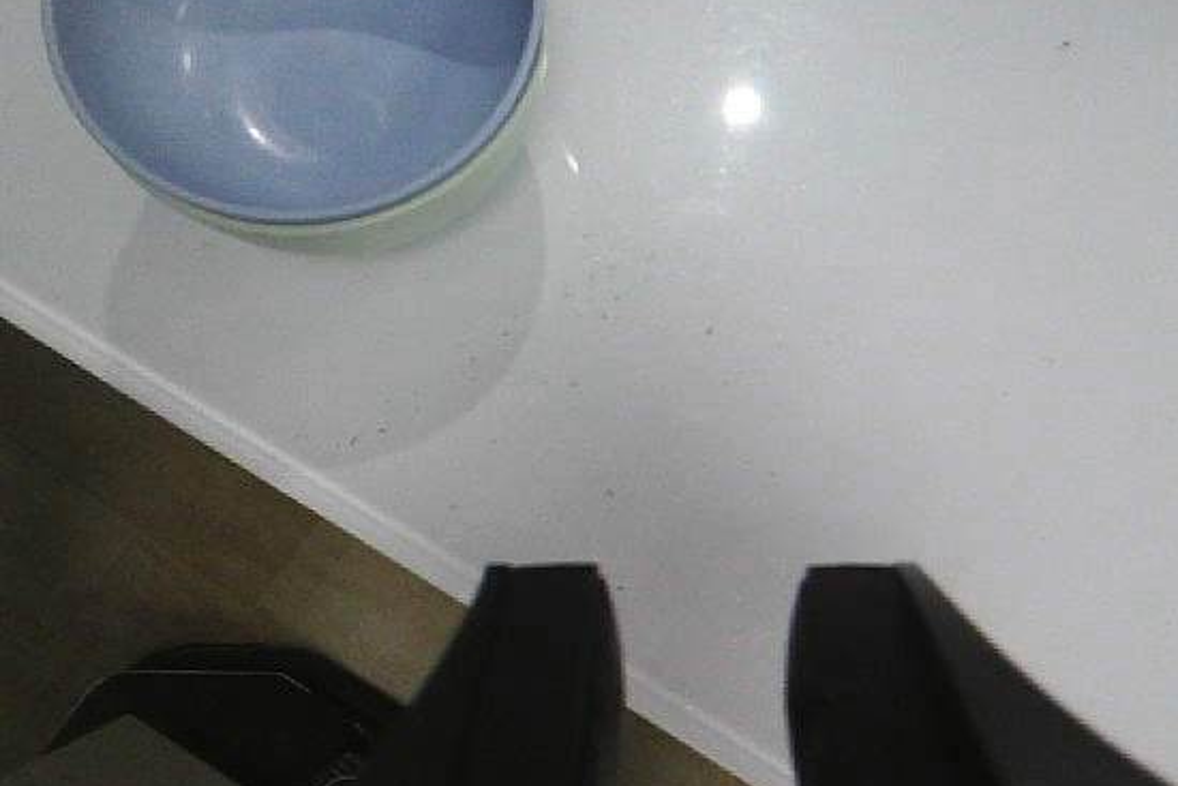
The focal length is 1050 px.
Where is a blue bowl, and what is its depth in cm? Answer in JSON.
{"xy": [292, 48], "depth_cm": 35.1}
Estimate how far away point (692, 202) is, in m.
0.356
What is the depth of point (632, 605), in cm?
31.1
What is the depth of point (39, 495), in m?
1.115
